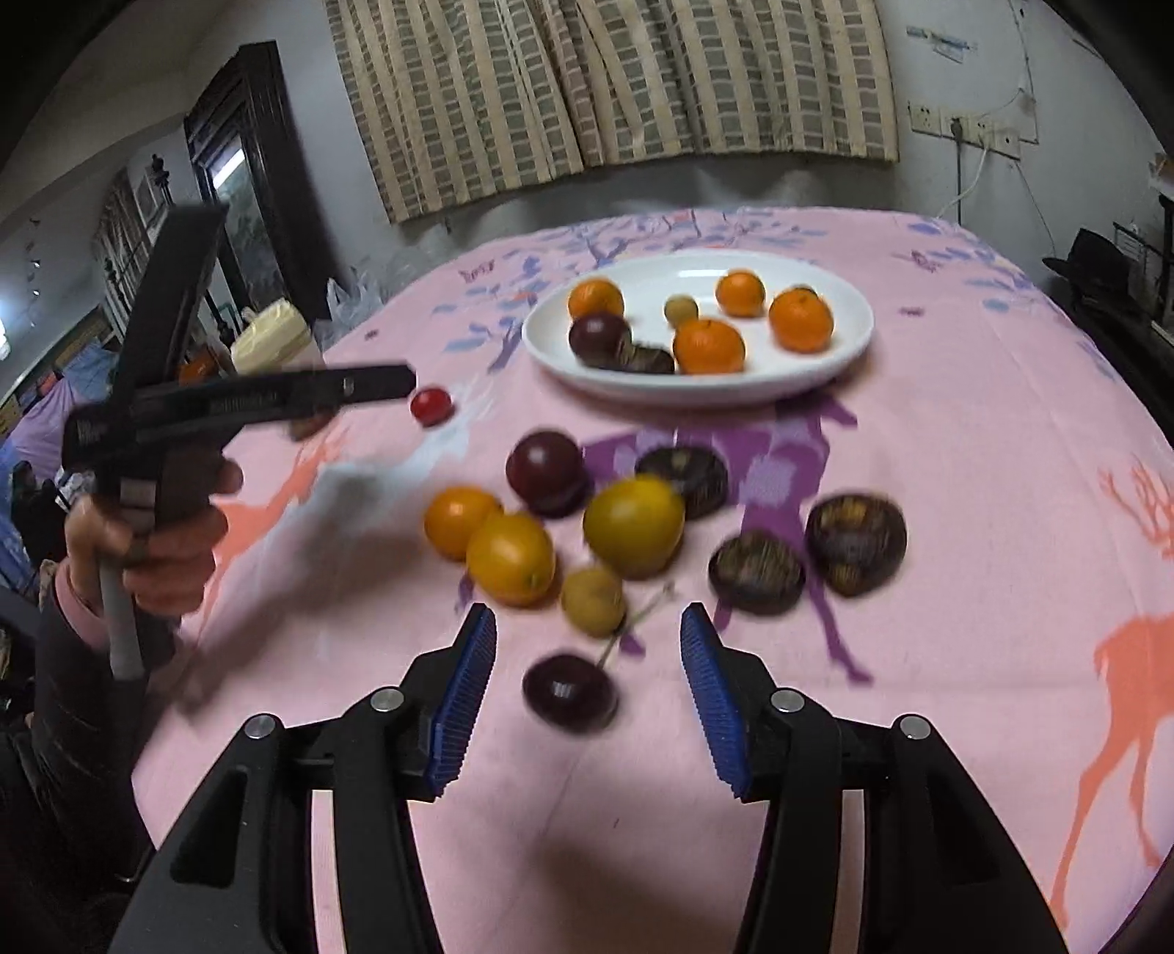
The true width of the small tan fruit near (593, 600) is 2.4 centimetres.
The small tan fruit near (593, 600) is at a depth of 16.0 centimetres.
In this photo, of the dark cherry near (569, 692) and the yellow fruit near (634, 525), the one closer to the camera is the dark cherry.
